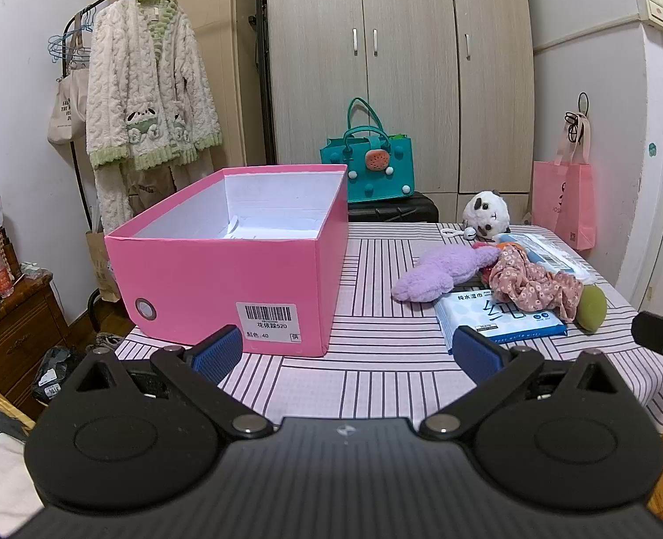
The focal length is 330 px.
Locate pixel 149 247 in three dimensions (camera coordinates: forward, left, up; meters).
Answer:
(0.241, 0.150, 0.016)

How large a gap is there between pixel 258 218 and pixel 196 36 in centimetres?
111.3

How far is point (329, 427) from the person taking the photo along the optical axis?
62 millimetres

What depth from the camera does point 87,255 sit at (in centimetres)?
127.9

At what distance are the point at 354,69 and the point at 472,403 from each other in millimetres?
1211

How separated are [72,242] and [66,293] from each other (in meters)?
0.240

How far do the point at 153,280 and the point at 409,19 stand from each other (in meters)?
1.207

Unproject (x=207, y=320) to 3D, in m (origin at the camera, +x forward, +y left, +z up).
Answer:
(0.271, 0.108, -0.045)

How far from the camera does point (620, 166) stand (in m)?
0.607

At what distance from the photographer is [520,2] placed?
2.676ft

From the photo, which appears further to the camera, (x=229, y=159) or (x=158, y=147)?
(x=229, y=159)

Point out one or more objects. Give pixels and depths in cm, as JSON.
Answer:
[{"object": "fleece robe", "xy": [146, 89], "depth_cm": 81.8}, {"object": "purple plush", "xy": [441, 272], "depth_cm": 32.3}, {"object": "floral pink cloth", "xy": [533, 283], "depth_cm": 27.7}, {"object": "open pink box", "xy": [217, 287], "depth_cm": 25.2}, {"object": "green egg-shaped sponge", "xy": [593, 308], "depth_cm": 25.1}, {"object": "panda plush", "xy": [487, 212], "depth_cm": 44.1}]

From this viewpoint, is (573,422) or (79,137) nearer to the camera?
(573,422)

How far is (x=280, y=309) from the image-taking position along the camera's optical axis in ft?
0.831

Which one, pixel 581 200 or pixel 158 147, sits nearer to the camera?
pixel 581 200

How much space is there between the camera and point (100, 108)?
2.258 feet

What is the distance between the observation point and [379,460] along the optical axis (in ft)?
0.164

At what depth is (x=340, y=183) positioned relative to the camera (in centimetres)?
38.0
